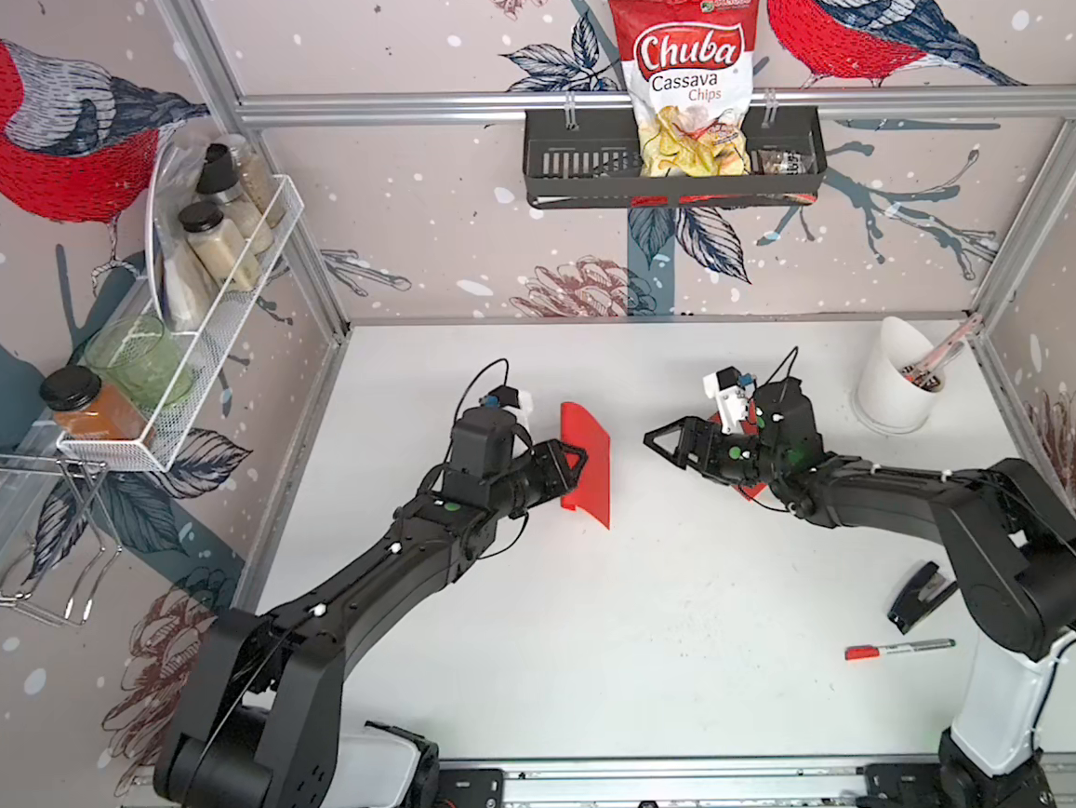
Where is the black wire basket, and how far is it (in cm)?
(574, 158), 95.6 cm
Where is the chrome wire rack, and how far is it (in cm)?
(0, 530), 57.1 cm
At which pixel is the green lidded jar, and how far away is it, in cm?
(135, 349), 72.6 cm
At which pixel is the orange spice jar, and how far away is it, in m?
(85, 406), 0.605 m
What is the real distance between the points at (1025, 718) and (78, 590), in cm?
86.2
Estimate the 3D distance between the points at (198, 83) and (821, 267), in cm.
99.5
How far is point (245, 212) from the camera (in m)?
0.85
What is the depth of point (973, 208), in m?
1.16
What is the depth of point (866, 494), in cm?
65.6
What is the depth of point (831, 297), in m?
1.25
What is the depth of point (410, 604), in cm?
57.2
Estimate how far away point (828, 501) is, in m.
0.71
